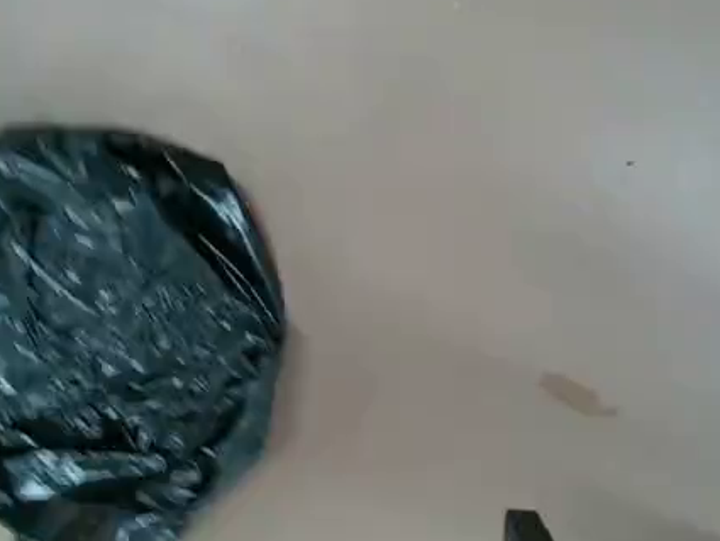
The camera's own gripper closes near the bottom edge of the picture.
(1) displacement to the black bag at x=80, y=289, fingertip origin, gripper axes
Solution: left: 22.0 cm, up: 1.5 cm, forward: 38.7 cm
